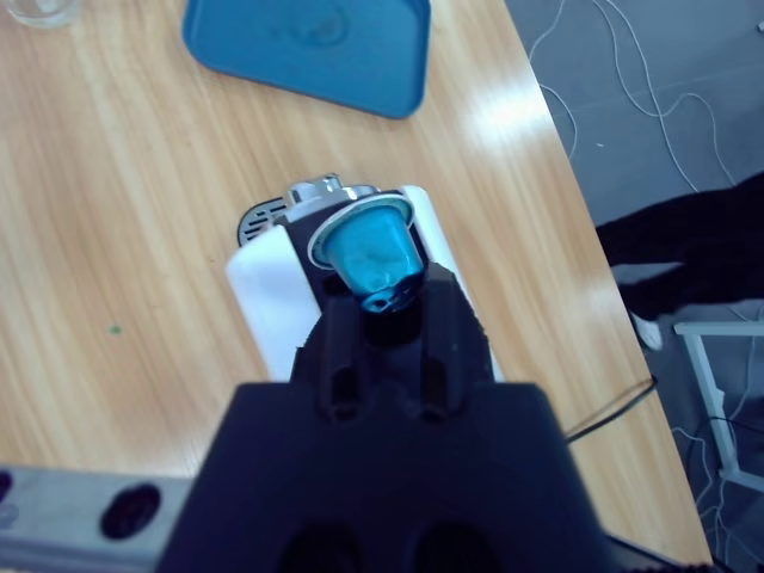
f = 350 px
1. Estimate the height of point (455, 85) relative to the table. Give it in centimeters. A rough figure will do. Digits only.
0
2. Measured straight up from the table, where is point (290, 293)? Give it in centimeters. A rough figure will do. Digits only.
21
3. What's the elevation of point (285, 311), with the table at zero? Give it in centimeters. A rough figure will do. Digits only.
21
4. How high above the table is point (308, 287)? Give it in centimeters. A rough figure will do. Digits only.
22
